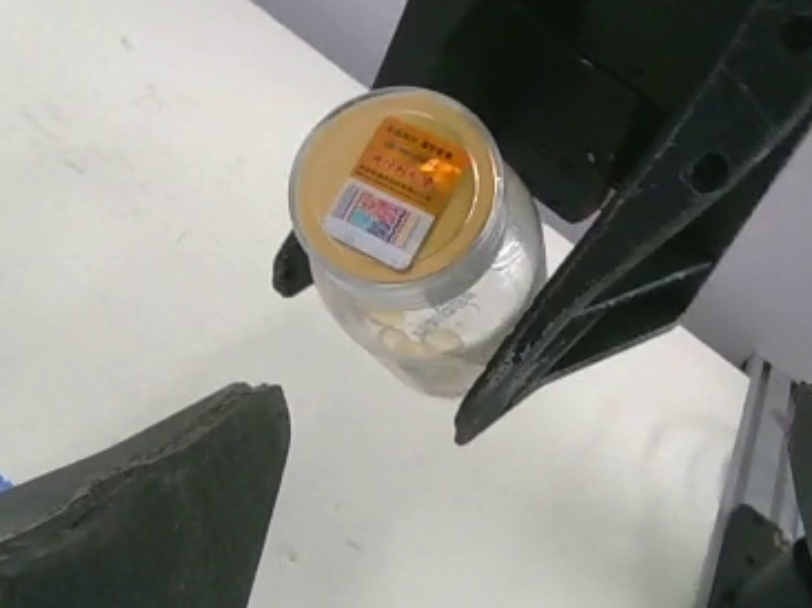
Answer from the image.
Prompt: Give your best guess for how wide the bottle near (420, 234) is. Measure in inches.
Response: 2.2

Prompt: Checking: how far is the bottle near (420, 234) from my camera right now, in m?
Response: 0.154

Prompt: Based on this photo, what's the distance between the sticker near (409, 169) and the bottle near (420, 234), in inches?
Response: 0.5

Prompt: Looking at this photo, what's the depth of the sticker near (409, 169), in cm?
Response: 15.7

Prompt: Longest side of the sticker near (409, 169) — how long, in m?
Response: 0.025

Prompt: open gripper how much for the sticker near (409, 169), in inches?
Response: 0.7

